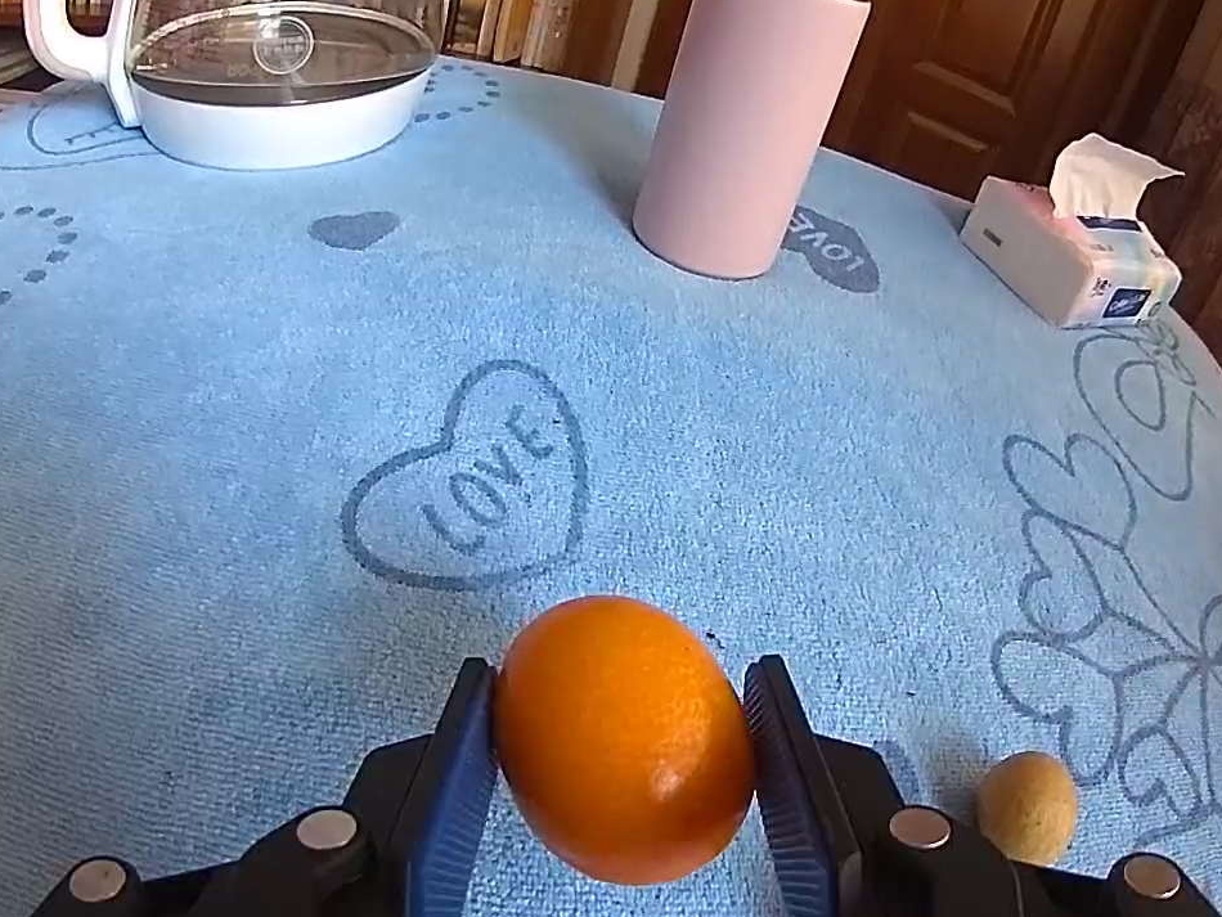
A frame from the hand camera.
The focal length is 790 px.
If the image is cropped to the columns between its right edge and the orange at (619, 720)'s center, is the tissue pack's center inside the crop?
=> yes
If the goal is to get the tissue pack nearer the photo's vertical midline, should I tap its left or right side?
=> right
